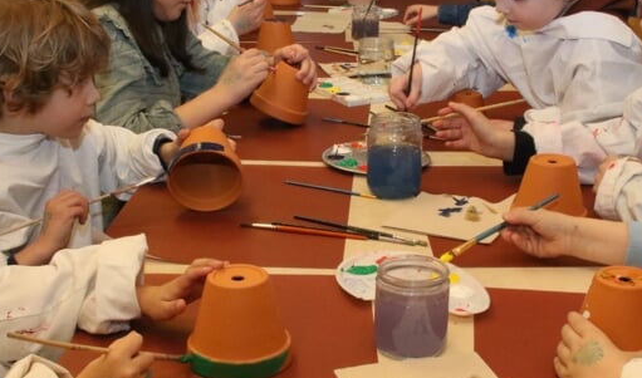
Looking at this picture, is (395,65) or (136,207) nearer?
(136,207)

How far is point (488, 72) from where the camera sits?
256 centimetres

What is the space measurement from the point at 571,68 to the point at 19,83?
1257 mm

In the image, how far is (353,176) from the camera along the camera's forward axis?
189cm

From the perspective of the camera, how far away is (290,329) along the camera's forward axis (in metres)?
1.25

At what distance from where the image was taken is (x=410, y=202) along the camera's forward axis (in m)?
1.75

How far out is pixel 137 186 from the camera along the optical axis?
179 centimetres

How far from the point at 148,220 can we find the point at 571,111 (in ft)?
3.54

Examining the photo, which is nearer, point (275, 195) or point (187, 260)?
point (187, 260)

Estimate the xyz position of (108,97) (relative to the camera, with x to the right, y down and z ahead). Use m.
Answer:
(-0.48, -0.21, 2.22)

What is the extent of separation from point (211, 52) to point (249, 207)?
120 cm

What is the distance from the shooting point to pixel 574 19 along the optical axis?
2304 millimetres

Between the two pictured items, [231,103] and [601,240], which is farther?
[231,103]

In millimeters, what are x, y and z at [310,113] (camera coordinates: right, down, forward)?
(-24, -179, 2349)

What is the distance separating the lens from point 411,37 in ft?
10.6

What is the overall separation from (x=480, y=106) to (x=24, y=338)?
4.84 ft

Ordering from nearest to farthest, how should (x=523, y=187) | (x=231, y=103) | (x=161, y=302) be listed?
(x=161, y=302), (x=523, y=187), (x=231, y=103)

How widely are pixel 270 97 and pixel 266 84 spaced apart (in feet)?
0.10

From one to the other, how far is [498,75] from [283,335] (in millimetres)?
1563

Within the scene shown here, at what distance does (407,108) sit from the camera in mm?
2328

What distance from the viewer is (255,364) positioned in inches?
43.9

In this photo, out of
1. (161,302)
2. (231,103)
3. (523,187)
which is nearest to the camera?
(161,302)

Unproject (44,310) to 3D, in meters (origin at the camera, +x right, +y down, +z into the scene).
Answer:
(-0.37, 0.17, 1.32)
